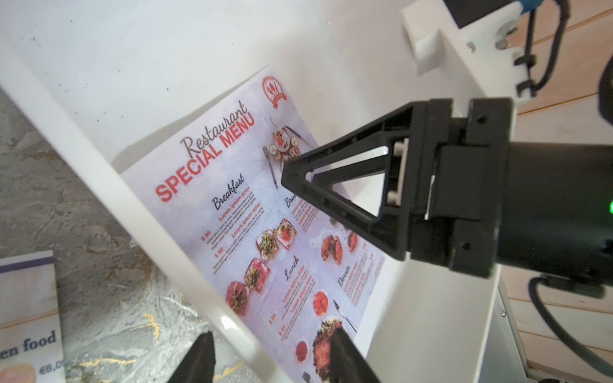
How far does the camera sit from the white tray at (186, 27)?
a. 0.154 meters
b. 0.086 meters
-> a. 0.154 meters
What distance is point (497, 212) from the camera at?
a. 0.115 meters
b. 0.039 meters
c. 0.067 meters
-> a. 0.115 meters
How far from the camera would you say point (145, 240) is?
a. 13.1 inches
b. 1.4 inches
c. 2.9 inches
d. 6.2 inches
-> c. 2.9 inches
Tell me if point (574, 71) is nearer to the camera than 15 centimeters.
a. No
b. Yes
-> a. No
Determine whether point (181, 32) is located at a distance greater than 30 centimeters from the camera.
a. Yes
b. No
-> b. No
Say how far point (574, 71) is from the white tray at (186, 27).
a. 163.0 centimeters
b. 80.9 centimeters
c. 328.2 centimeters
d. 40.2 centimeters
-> d. 40.2 centimeters
